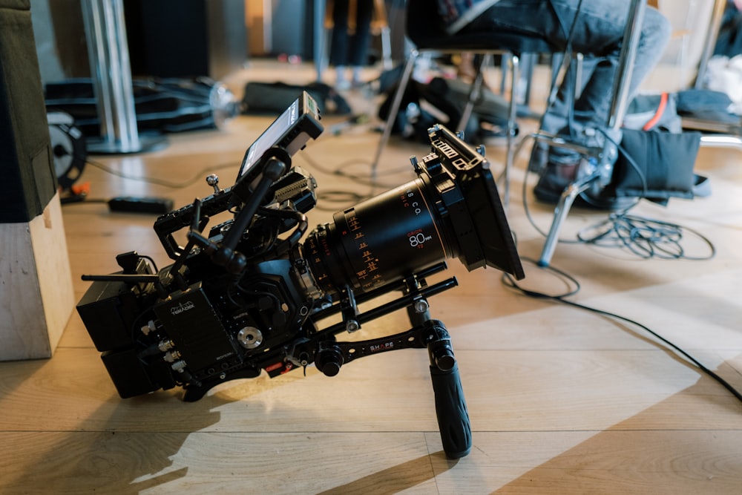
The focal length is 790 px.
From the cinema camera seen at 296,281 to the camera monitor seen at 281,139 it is 21 cm.
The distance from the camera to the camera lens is 108 cm.
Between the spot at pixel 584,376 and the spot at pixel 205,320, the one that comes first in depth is the spot at pixel 205,320.
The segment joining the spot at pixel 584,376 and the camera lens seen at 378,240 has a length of 49 cm.
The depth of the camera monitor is 101 cm.
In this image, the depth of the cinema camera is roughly 111 cm.
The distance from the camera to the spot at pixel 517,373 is 134 cm.
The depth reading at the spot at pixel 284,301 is 110 cm.
